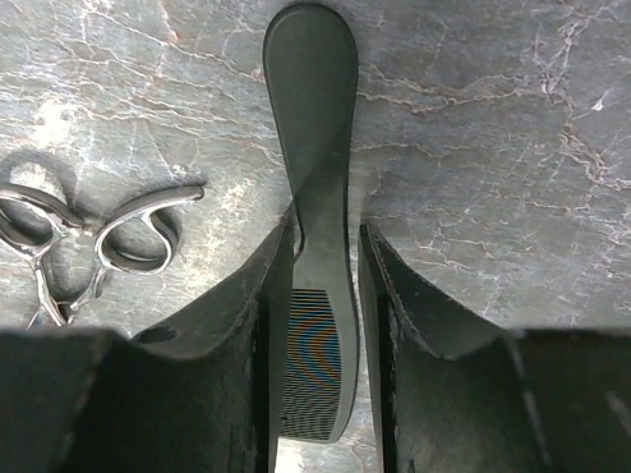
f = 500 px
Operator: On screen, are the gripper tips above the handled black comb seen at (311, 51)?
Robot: No.
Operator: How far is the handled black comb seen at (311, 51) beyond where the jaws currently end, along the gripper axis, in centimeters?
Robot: 1.1 centimeters.
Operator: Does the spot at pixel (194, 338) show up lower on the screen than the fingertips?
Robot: Yes.
